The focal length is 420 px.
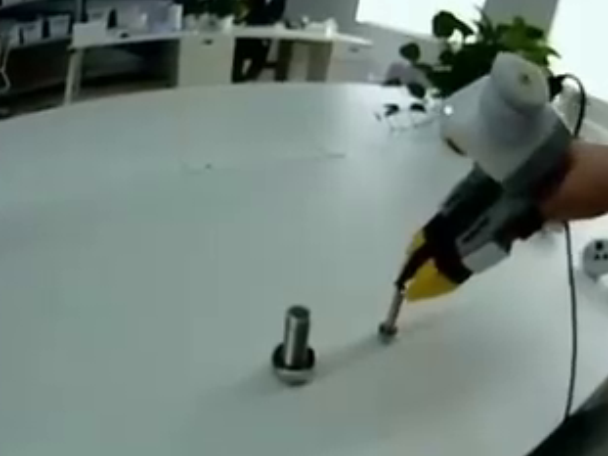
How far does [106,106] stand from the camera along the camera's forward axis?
0.965 meters

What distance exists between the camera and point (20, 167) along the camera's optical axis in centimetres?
64.3

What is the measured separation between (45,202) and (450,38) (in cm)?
100.1

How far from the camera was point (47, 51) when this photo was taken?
156.66 inches

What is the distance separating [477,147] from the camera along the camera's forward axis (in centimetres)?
24.3

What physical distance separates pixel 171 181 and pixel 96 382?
14.72 inches

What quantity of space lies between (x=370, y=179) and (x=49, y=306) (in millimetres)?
522

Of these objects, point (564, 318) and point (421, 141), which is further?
point (421, 141)

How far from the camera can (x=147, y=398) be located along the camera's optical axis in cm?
29.2

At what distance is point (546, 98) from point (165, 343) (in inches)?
13.76

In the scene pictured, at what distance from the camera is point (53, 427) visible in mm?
254

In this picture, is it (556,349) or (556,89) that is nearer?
(556,89)

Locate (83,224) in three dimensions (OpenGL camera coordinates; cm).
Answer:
(-29.2, 1.5, -49.4)

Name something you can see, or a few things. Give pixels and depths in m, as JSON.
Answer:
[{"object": "stud", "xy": [294, 345], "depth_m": 0.305}, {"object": "table", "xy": [120, 208], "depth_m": 0.535}]

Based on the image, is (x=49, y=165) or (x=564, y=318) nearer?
(x=564, y=318)

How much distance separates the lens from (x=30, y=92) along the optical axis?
3931 mm

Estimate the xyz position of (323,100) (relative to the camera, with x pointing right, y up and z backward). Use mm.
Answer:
(50, 360, -1134)

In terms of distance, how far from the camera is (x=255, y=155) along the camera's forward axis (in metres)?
0.722
